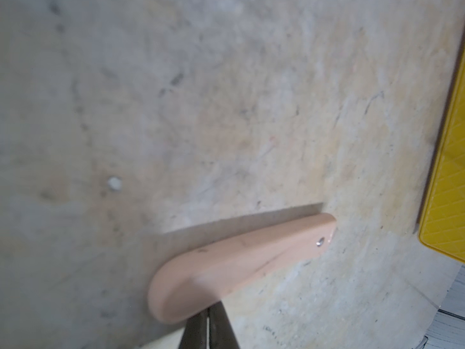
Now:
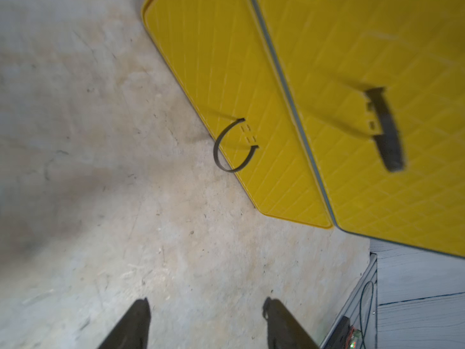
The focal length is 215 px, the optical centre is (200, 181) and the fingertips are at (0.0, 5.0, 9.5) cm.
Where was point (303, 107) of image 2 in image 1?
out of view
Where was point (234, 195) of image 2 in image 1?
[412, 212]
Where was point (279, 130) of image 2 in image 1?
out of view
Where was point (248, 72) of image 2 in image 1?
out of view
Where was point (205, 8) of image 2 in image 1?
out of view
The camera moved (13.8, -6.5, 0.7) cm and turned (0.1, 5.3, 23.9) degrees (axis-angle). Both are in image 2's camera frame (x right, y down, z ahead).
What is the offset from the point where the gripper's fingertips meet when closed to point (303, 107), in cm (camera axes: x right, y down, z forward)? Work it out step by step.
Same point in image 1: out of view, so can't triangulate
Estimated depth ≈ 11.3 cm
Right of the camera ≈ 5.4 cm
Down from the camera ≈ -3.7 cm
From the fingertips = (right, down, depth) - fingertips = (5.4, -3.7, 11.3) - (0.0, 5.0, 9.5) = (5.4, -8.7, 1.8) cm
Between the fingers? no
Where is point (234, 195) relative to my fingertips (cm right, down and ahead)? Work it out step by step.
Same point in image 1: (412, 212)
Lens distortion: small
Corrected for the turn = (412, 212) rotated by (-0.1, -5.3, -23.9) degrees = (371, 132)
Parallax in x = 371 - 234 = 137 px
Pixels from centre = 371 - 200 = 171 px
Depth = (focal length · move right - pixels from centre · move ahead) / parallax = (215 · 13.8 - 171 · 0.7) / 137 = (2967 - 119.7) / 137 = 2847.3 / 137 = 20.8 cm
Right of the camera = (x - centre x) · depth / focal length = (234 - 200) · 20.8 / 215 = 3.3 cm
Down from the camera = (y - centre y) · depth / focal length = (195 - 181) · 20.8 / 215 = 1.4 cm
From the fingertips = (right, down, depth) - fingertips = (3.3, 1.4, 20.8) - (0.0, 5.0, 9.5) = (3.3, -3.6, 11.3) cm
Between the fingers? no
